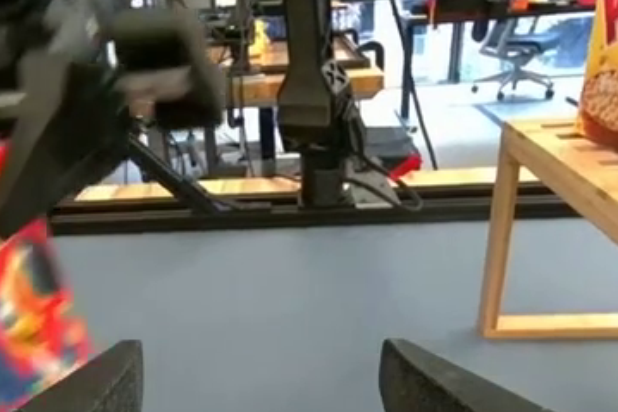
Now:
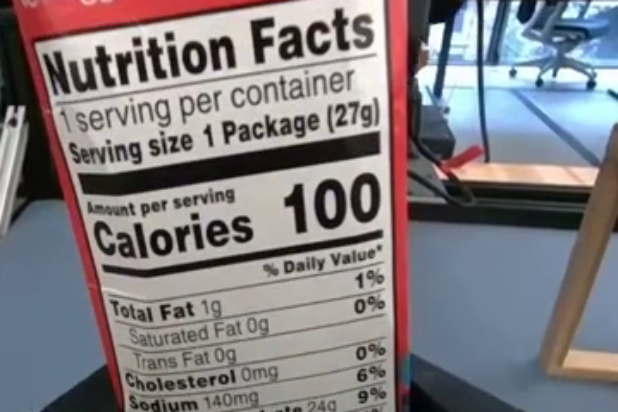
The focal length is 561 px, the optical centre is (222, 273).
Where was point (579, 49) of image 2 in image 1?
[535, 61]
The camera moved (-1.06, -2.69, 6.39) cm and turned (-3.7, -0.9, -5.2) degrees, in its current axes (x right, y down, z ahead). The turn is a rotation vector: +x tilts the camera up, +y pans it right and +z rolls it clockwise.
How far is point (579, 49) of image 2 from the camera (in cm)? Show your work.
In image 1: (535, 61)
Lens distortion: small
Corrected for the turn = (535, 61) rotated by (3.7, 0.9, 5.2) degrees = (575, 47)
Shift in x = 575 - 579 = -4 px, too small to triangulate
Depth ≈ 370.4 cm
